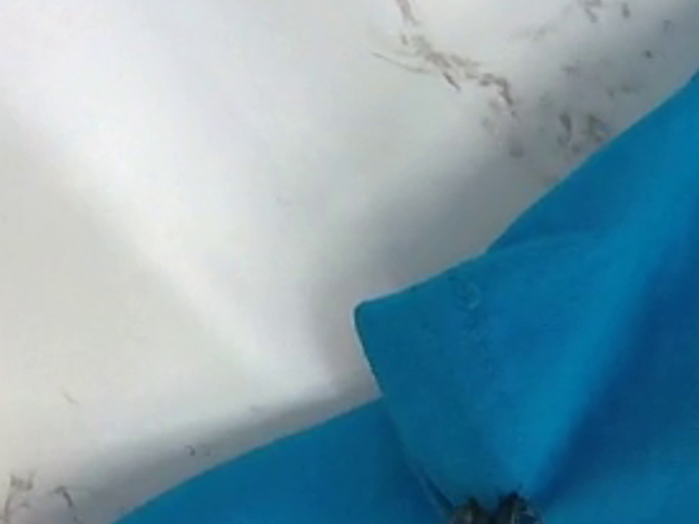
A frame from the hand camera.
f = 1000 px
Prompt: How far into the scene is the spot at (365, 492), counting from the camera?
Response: 15.4 centimeters.

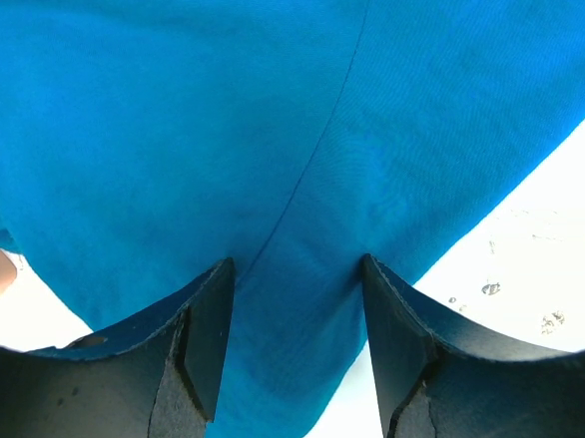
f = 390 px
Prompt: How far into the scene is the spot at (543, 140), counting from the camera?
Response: 12.6 centimeters.

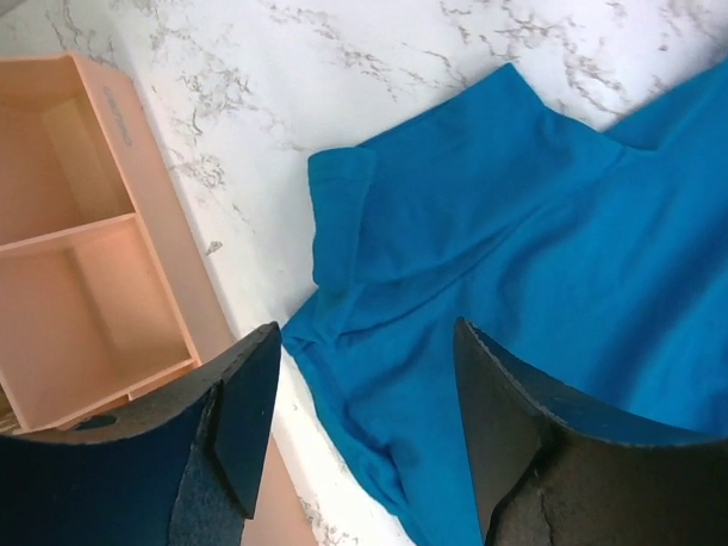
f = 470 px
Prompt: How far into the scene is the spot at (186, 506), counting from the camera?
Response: 7.5 centimeters.

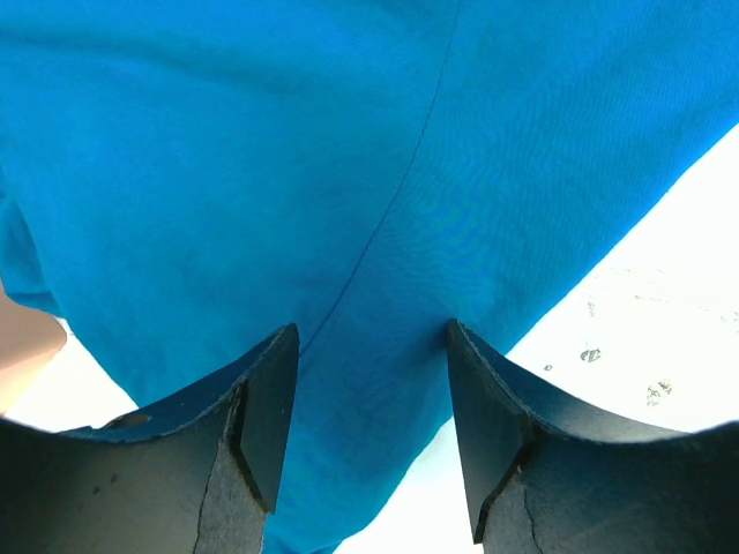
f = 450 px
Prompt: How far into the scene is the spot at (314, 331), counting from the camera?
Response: 15.6 centimeters.

